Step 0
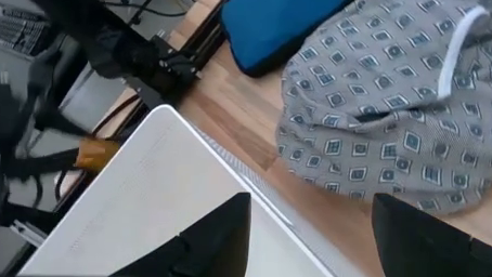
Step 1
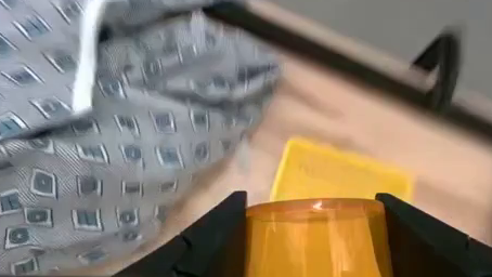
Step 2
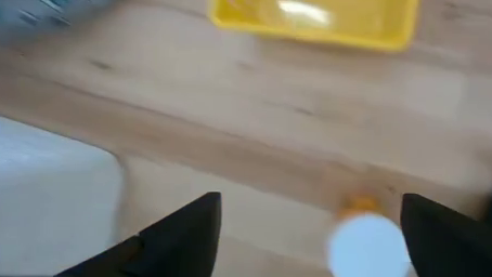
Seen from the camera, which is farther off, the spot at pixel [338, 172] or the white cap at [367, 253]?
the spot at pixel [338, 172]
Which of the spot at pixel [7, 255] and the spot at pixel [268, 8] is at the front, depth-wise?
the spot at pixel [268, 8]
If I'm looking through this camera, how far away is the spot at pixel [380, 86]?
240 mm
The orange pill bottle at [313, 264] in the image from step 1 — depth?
75 mm
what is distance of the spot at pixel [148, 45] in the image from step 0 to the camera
688 mm
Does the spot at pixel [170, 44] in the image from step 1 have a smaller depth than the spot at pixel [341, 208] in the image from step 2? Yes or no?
no
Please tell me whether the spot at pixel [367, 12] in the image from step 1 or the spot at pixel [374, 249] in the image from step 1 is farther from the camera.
the spot at pixel [367, 12] in the image from step 1
